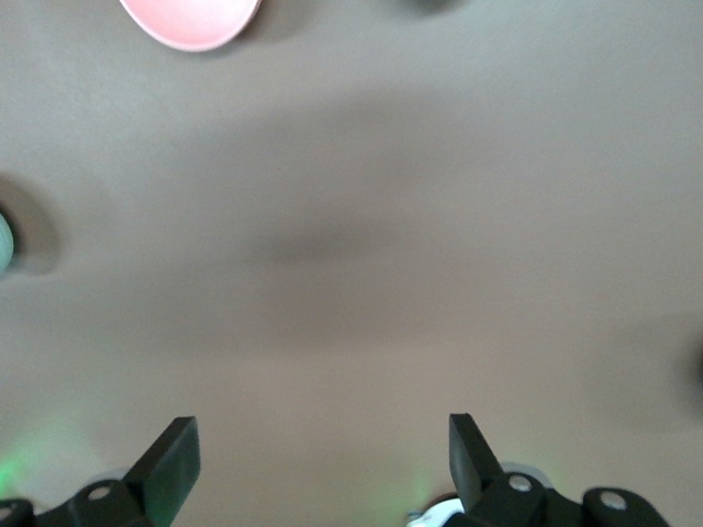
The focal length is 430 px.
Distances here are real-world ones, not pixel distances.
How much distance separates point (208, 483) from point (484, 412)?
47.9 cm

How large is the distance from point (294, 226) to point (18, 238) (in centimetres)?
37.4

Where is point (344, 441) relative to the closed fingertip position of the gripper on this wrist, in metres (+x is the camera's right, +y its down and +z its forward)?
(-0.004, 0.198, 0.454)

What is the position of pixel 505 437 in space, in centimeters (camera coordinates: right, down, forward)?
(20.3, 23.1, 56.7)

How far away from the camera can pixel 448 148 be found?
1.342 ft

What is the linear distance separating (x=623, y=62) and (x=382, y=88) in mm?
206

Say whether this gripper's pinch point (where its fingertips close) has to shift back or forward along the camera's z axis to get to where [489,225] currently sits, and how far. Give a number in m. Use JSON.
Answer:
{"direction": "forward", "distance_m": 0.274}

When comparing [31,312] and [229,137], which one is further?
[31,312]

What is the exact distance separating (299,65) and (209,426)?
0.53 m

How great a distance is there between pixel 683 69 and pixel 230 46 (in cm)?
40.0

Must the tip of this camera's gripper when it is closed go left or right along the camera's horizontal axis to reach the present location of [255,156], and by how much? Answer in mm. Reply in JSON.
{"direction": "left", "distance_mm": 93}

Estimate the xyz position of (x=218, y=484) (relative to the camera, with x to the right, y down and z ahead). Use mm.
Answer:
(-228, 368, 707)

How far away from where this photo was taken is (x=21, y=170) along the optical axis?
49.7 centimetres

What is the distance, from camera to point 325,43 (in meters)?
0.39

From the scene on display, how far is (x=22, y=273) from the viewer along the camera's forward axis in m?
0.57

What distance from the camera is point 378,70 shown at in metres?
0.39

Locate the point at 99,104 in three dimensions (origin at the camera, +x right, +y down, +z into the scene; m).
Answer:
(-0.270, -0.170, 0.446)

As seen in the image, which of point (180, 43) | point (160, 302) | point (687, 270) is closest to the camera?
point (180, 43)

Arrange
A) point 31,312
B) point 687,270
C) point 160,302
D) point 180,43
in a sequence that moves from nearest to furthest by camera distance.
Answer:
point 180,43, point 687,270, point 160,302, point 31,312

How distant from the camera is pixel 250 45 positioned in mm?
397

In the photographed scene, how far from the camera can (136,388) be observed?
632 millimetres

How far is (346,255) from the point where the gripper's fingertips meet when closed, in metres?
0.33

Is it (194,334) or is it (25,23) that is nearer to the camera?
(25,23)

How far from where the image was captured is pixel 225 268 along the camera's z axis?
51.3cm

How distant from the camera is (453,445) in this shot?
0.14 meters

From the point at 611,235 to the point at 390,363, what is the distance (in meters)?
0.29
